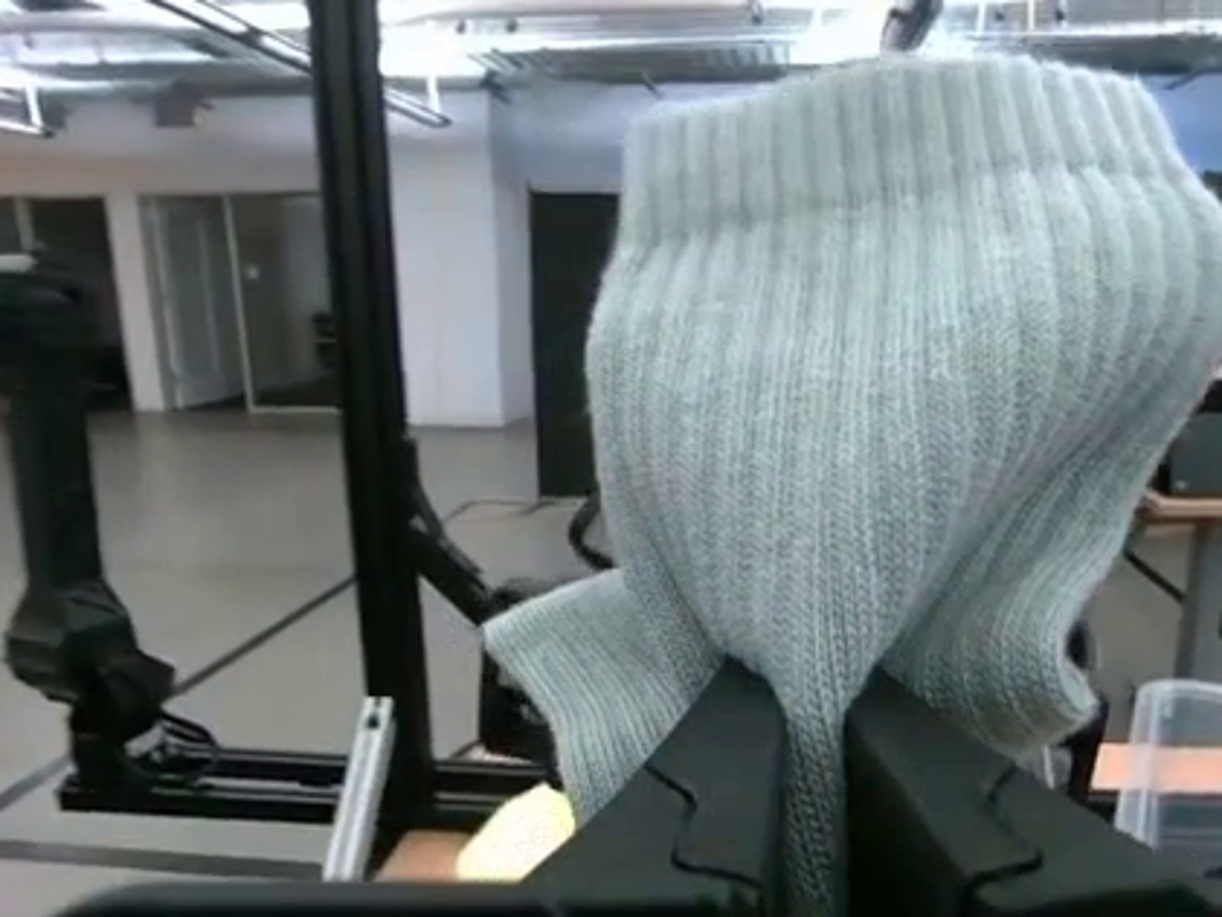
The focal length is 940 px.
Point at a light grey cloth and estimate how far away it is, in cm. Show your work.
Location: (915, 320)
Opposite edges: (599, 448), (1090, 591)
Apparent span = sqrt((1090 - 599)^2 + (591 - 448)^2) = 511 px
Physical span ≈ 5.7 cm
Distance = focal length * physical span / apparent span = 940 * 5.7 / 511 = 10.5 cm
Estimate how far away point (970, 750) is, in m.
0.08
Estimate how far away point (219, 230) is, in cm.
523.9
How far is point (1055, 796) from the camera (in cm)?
6.9
